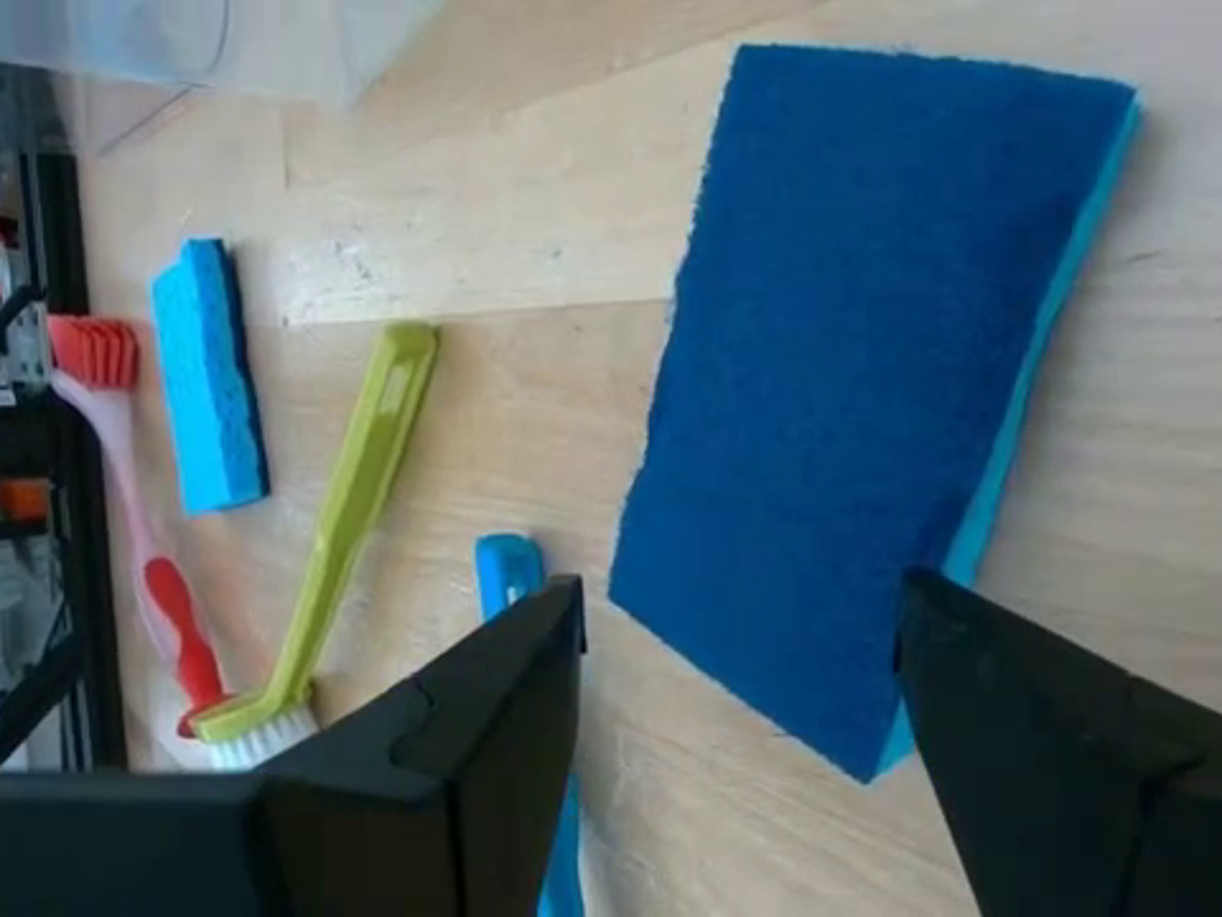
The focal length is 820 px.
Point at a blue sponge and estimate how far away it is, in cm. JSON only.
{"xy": [912, 174], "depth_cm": 11.6}
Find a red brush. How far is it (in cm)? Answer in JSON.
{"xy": [98, 345], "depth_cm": 41.3}
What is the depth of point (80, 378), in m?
0.419
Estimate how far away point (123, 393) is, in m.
0.427
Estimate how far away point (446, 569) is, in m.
0.243
